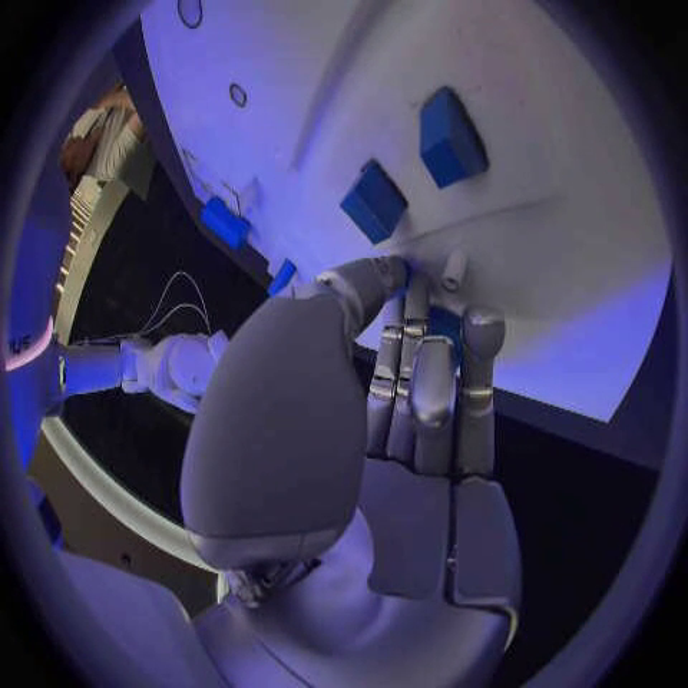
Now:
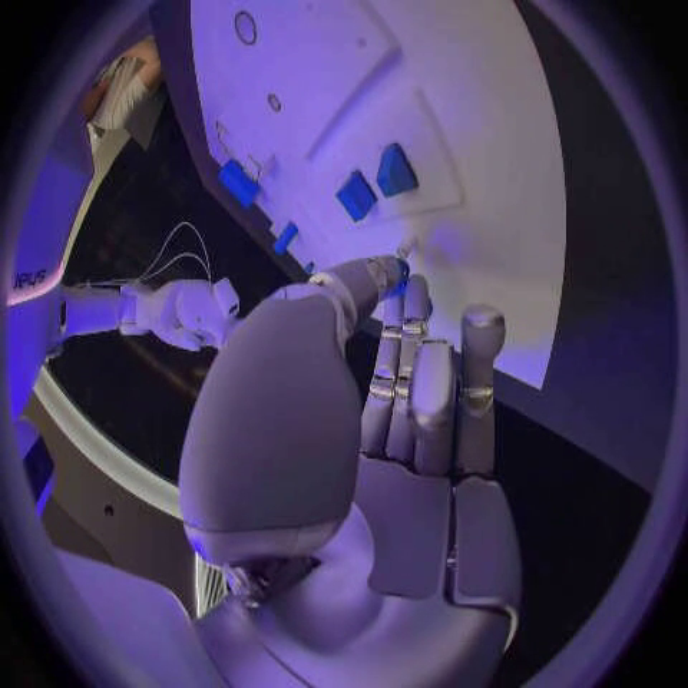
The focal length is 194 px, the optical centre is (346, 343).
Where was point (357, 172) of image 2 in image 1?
[372, 164]
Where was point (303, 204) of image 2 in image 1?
[298, 234]
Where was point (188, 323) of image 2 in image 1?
[184, 382]
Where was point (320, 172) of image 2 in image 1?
[314, 183]
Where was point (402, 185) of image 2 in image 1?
[463, 165]
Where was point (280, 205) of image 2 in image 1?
[272, 242]
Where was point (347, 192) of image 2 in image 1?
[359, 199]
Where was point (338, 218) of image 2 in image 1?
[348, 242]
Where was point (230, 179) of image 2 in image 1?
[214, 219]
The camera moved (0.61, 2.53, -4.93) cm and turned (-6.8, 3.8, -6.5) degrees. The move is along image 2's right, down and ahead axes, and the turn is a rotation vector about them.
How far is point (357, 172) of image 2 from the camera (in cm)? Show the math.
Match in image 1: (372, 164)
Lens distortion: too large to triangulate
Depth ~ 10.9 cm
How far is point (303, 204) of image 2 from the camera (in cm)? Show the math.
Match in image 1: (298, 234)
Lens distortion: too large to triangulate
Depth ~ 19.8 cm
